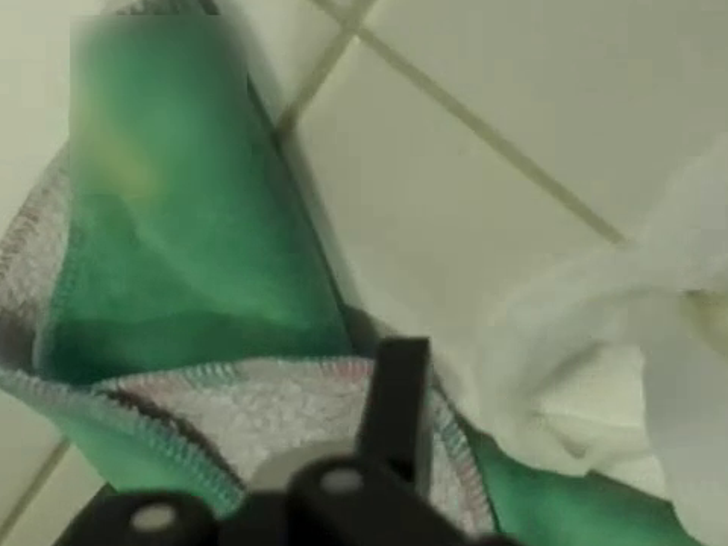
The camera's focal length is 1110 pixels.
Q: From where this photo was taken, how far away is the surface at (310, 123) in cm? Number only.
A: 21.5
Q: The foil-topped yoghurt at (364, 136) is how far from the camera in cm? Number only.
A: no foil-topped yoghurt visible
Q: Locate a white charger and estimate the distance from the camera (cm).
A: no white charger visible
